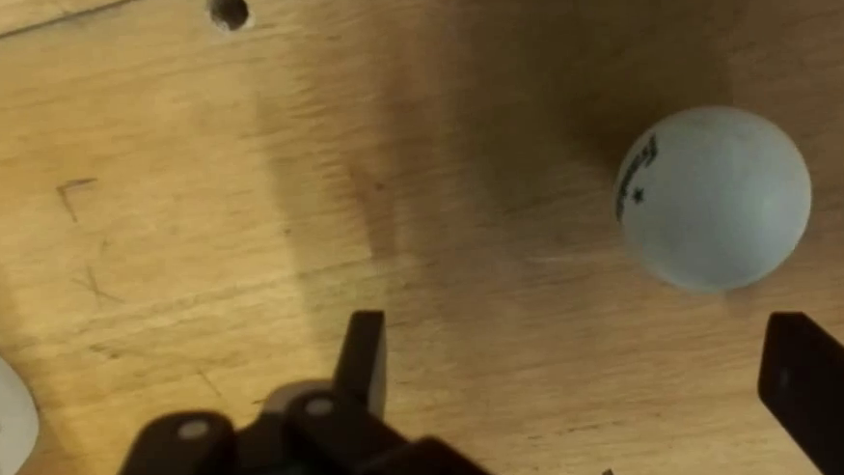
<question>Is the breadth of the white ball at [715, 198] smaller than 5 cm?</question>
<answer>yes</answer>
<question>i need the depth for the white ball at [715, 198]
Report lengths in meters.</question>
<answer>about 0.136 m</answer>
